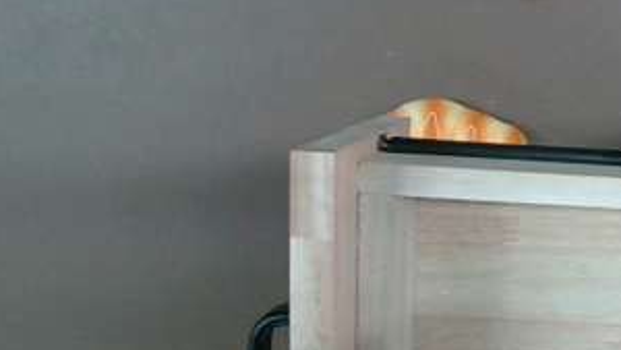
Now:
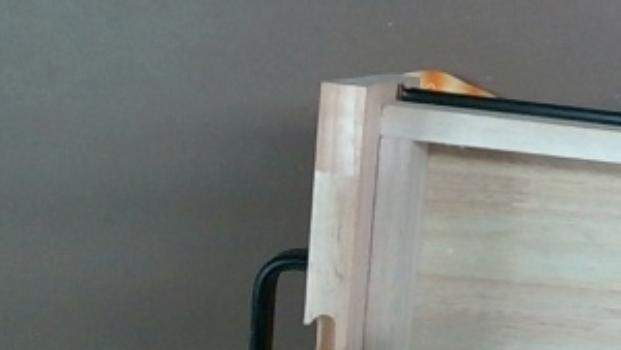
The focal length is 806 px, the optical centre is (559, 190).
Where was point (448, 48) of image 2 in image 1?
[448, 74]
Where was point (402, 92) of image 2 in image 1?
[383, 143]
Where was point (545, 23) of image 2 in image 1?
[544, 44]
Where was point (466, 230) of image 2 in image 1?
[460, 271]
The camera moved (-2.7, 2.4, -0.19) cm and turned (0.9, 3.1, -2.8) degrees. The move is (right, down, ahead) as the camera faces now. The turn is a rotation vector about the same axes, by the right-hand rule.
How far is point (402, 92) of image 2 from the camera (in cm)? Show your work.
Same point in image 1: (383, 143)
Lens distortion: small
Without the rotation = (383, 143) rotated by (-0.9, -3.1, 2.8) degrees = (339, 145)
Disparity in x = 339 − 402 = -63 px
Pixels from centre = 339 − 559 = -220 px
Depth = (focal length × move right − pixels from centre × move ahead) ÷ disparity = (806 × (-2.7) − (-220) × (-0.19)) ÷ (-63) = (-2176.2 − 41.8) ÷ (-63) = -2218 ÷ (-63) = 35.2 cm
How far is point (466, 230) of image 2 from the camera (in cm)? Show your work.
Same point in image 1: (460, 271)
Lens distortion: small
Without the rotation = (460, 271) rotated by (-0.9, -3.1, 2.8) degrees = (411, 278)
Disparity in x = 411 − 466 = -55 px
Pixels from centre = 411 − 559 = -148 px
Depth = (focal length × move right − pixels from centre × move ahead) ÷ disparity = (806 × (-2.7) − (-148) × (-0.19)) ÷ (-55) = (-2176.2 − 28.12) ÷ (-55) = -2204.32 ÷ (-55) = 40.1 cm
